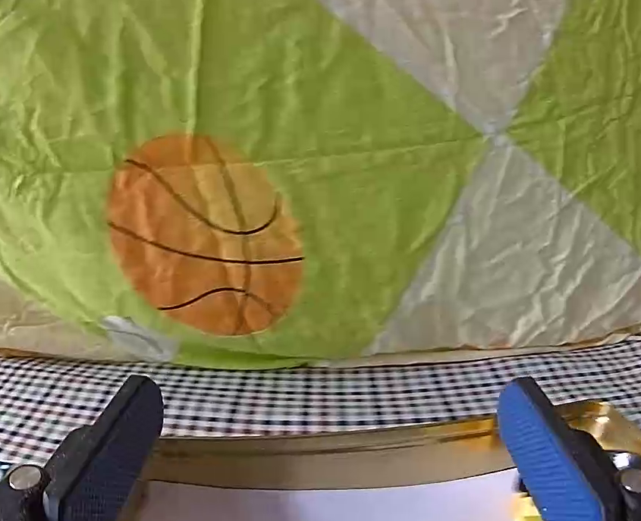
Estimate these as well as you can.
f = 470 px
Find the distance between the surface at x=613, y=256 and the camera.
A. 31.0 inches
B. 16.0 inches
B. 16.0 inches
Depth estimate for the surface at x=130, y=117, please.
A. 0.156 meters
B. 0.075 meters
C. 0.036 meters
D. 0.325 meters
D. 0.325 meters
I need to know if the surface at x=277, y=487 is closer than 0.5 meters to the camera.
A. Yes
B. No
A. Yes
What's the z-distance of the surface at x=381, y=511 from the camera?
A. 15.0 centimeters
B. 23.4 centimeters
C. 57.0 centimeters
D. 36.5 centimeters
B. 23.4 centimeters
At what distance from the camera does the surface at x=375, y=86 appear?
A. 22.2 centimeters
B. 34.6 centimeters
B. 34.6 centimeters
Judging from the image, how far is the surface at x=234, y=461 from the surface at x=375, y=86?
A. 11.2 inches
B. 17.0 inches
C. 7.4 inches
A. 11.2 inches
